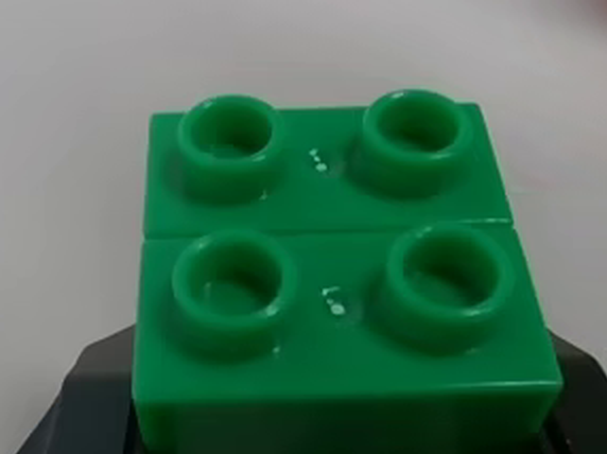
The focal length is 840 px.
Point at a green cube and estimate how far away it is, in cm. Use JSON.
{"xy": [344, 355], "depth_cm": 6.9}
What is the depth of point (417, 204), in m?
0.078
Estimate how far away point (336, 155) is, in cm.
8.1
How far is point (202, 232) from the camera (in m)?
0.077
